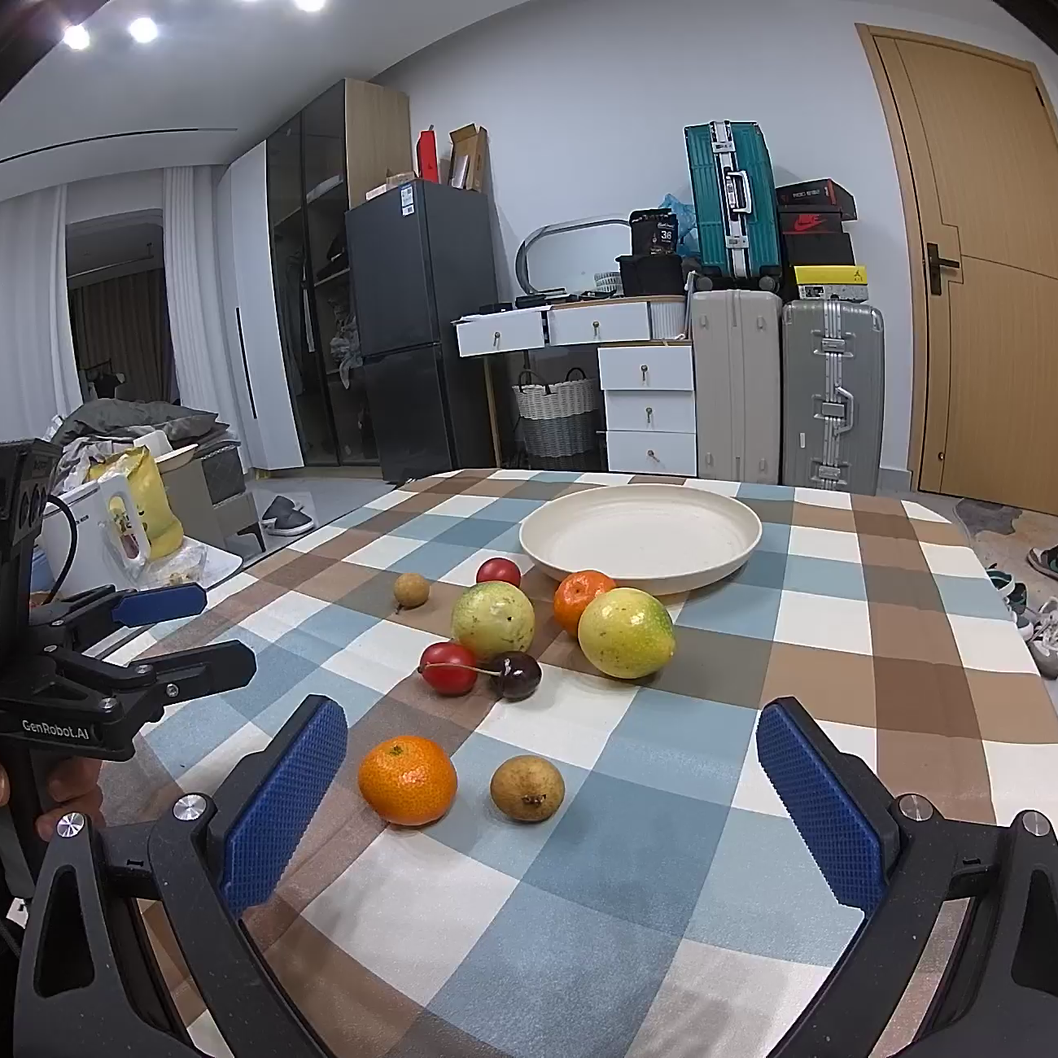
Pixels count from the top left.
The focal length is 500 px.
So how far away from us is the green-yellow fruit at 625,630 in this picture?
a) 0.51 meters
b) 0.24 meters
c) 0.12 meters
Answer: b
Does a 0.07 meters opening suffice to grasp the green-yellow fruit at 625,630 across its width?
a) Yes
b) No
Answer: a
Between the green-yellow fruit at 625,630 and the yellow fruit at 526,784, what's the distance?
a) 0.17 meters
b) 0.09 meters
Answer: b
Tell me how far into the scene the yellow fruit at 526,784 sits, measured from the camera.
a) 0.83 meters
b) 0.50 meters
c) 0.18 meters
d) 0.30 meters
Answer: c
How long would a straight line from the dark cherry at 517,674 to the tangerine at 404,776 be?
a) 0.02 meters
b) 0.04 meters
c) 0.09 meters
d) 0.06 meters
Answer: c
